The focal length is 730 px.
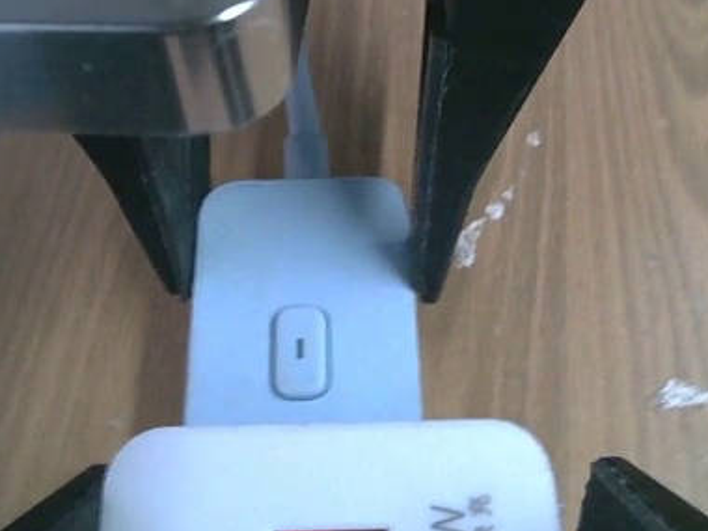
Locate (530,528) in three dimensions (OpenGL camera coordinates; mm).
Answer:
(20, -29, -82)

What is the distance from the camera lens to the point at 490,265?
0.572 feet

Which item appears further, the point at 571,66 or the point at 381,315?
the point at 571,66

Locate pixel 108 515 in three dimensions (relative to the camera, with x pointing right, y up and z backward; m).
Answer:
(-0.027, -0.027, -0.081)

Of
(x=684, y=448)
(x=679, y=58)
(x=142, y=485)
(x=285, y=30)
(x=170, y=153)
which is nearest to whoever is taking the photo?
(x=285, y=30)

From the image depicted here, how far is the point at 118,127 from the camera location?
0.051m

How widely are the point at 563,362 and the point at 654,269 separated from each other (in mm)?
33

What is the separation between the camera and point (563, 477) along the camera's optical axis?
0.509 ft

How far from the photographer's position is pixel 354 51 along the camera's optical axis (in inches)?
7.88

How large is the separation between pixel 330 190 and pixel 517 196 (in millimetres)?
53

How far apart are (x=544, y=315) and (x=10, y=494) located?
0.125 metres

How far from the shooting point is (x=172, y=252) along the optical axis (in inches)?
5.55

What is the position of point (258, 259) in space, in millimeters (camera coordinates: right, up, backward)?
(-19, 1, -146)

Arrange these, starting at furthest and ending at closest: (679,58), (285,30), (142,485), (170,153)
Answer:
1. (679,58)
2. (170,153)
3. (142,485)
4. (285,30)

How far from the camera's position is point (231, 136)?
0.191 meters

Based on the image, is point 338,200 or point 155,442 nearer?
point 155,442

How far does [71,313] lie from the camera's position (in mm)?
174

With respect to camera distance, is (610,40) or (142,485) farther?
(610,40)

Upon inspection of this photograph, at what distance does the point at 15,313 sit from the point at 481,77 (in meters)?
0.126

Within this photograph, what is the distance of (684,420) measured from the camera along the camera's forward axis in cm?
15.9

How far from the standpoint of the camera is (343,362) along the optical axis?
0.137 meters

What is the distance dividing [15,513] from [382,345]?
0.290 ft

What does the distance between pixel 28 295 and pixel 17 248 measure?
1.3 centimetres
